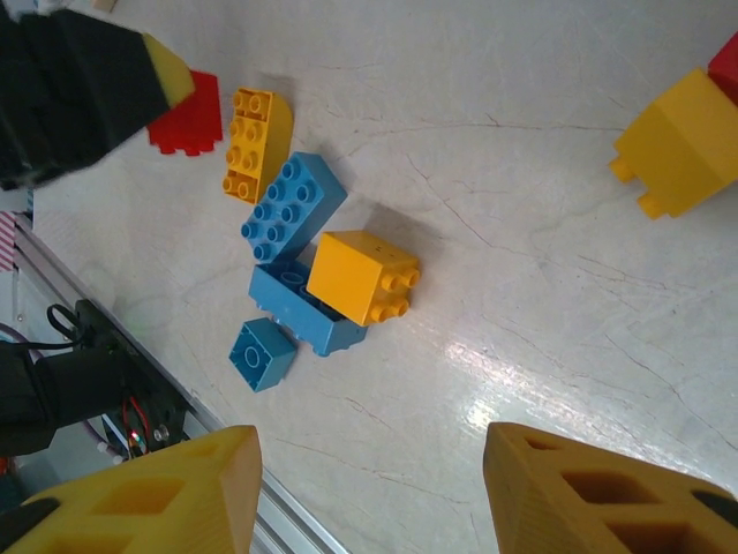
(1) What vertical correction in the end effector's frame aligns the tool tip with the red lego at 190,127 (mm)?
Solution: It's 36 mm up.
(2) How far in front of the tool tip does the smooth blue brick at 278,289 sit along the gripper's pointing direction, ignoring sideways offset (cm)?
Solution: Close to 14 cm.
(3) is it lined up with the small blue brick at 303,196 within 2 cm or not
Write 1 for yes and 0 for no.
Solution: 0
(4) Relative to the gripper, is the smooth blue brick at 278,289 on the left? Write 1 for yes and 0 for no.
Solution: 1
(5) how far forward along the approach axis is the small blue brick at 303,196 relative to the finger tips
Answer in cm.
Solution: About 16 cm, forward only.
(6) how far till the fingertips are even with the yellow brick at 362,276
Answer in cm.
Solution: Around 12 cm forward.
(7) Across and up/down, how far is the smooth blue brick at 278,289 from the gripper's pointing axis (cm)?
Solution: Shift 5 cm left and 4 cm down.
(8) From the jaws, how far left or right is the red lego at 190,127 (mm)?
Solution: It comes to 101 mm left.
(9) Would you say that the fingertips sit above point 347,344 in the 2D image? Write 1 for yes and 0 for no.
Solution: 0.
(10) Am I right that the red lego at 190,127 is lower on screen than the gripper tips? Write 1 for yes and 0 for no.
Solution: 0.
